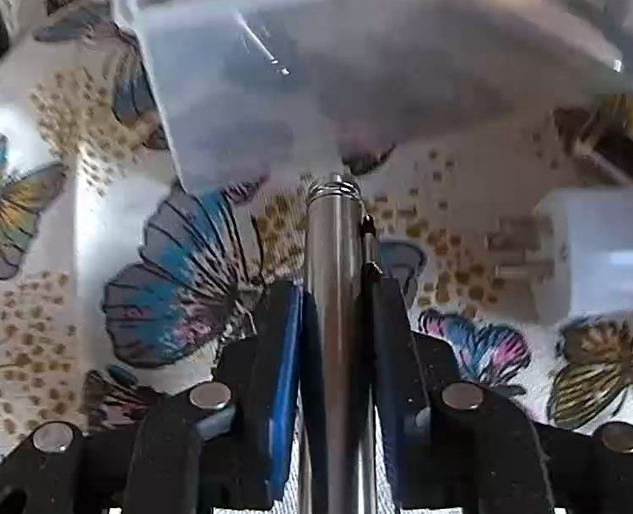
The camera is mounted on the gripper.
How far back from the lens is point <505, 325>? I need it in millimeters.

about 148 mm

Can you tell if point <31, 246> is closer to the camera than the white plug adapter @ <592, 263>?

no

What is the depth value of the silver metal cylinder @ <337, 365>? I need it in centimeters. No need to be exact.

about 11 cm

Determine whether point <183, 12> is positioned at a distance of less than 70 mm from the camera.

no

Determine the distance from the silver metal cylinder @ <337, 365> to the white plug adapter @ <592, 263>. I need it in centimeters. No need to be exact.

about 7 cm

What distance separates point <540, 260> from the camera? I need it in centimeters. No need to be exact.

about 14 cm

